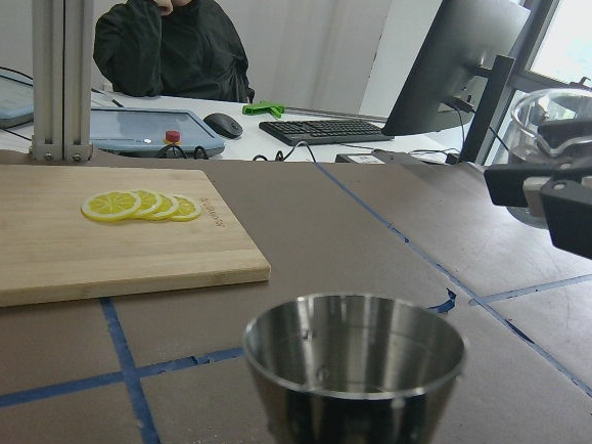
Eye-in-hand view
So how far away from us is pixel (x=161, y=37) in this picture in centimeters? ~130.3 cm.
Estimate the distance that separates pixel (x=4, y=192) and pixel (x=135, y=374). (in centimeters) ~27.2 cm.
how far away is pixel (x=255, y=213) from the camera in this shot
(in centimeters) ~62.0 cm.
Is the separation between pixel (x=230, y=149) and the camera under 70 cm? Nope.
